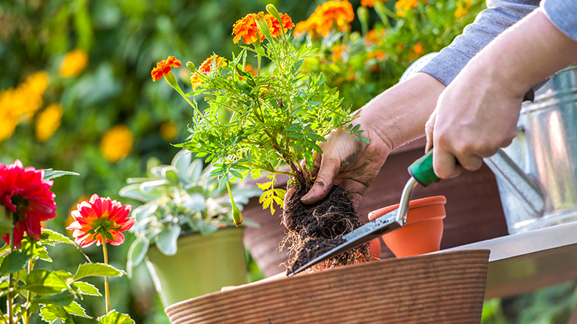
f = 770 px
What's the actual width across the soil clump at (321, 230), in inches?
4.0in.

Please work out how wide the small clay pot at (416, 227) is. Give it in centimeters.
9.5cm.

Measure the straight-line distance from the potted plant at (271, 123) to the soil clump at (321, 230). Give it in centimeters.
14.8cm.

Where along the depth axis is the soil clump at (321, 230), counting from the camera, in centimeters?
95.2cm.

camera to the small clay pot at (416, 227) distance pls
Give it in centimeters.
98.3cm.

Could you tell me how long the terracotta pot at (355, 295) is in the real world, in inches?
12.3in.

